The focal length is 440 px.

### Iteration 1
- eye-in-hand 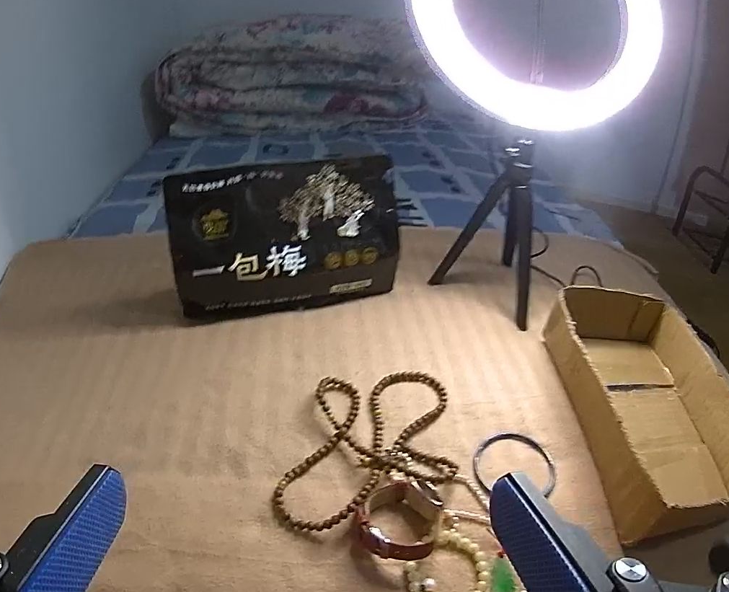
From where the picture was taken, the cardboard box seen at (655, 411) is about 14.8 inches away.

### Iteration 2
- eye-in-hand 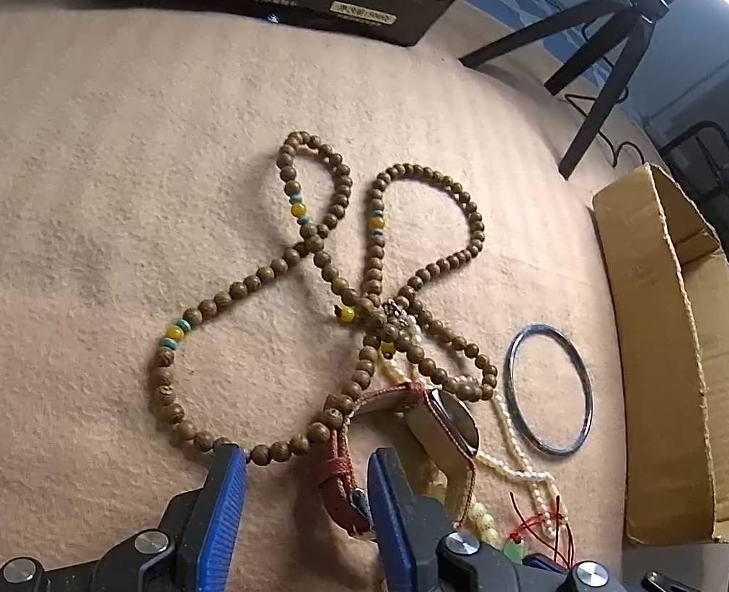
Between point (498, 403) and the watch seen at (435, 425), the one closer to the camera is the watch seen at (435, 425).
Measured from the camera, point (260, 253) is 6.6 inches away.

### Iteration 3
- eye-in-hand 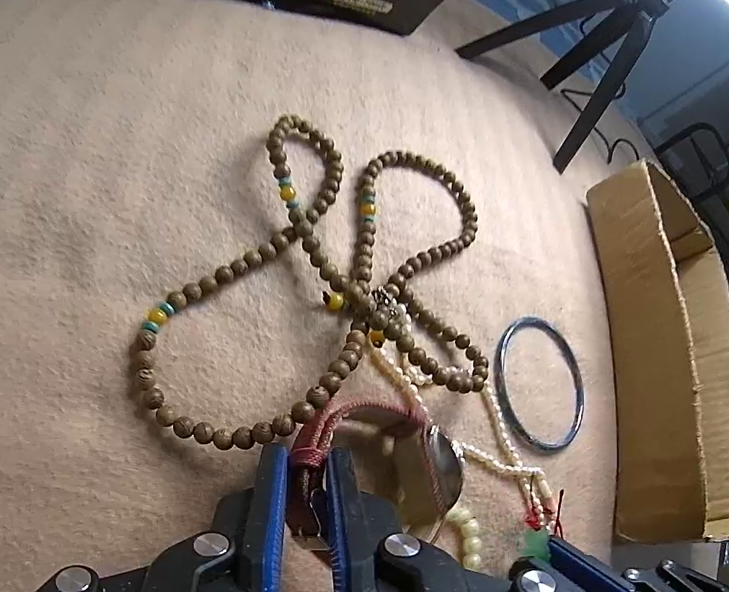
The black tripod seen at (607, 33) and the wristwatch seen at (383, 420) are 14.7 inches apart.
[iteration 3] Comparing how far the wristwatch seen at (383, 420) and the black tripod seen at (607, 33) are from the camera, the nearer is the wristwatch.
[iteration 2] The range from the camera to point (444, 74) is 11.7 inches.
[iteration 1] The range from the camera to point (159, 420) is 12.9 inches.
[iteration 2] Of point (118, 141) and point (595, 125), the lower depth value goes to point (118, 141).
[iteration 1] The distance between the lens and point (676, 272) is 56.7 inches.
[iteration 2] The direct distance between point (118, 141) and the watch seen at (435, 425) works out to 6.7 inches.
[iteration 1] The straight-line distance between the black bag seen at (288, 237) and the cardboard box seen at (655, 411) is 16.5 inches.
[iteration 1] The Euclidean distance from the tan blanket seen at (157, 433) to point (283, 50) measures 39.0 inches.
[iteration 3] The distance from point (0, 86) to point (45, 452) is 6.2 inches.
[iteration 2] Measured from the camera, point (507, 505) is 7.0 inches away.
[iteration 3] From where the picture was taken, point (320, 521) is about 4.2 inches away.
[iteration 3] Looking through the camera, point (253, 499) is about 3.4 inches away.
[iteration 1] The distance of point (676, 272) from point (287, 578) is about 70.3 inches.
